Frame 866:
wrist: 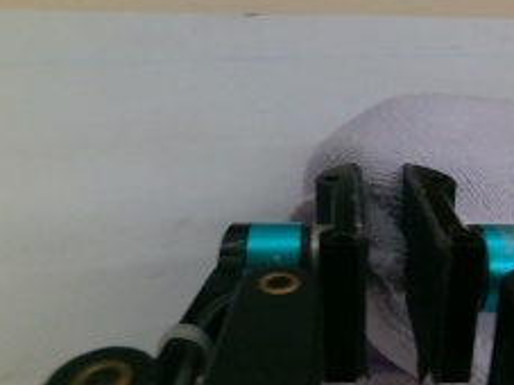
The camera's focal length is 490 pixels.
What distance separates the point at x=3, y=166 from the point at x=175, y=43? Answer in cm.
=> 7.2 cm
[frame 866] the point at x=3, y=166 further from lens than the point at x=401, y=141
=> Yes
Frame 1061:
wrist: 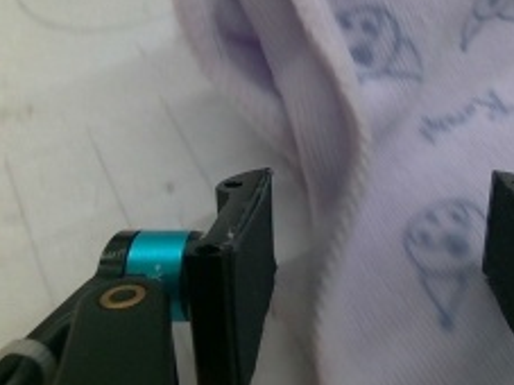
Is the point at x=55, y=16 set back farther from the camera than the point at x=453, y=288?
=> Yes
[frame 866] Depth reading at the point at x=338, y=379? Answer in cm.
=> 8.1 cm
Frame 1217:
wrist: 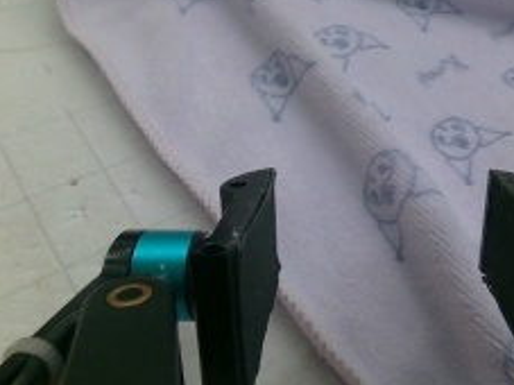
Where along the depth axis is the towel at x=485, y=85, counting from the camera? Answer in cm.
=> 18.0 cm
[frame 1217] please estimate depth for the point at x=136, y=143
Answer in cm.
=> 15.1 cm
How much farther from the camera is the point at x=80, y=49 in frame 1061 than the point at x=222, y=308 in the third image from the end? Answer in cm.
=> 7.3 cm
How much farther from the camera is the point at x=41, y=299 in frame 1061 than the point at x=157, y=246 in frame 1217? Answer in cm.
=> 2.8 cm
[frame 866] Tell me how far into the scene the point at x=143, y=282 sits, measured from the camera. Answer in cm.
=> 14.0 cm
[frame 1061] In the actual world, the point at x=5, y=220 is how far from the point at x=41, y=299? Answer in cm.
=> 2.2 cm
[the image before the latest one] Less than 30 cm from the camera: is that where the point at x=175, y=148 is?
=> Yes
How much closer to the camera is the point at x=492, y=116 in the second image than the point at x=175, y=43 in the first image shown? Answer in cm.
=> 6.5 cm
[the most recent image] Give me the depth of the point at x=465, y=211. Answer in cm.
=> 14.0 cm
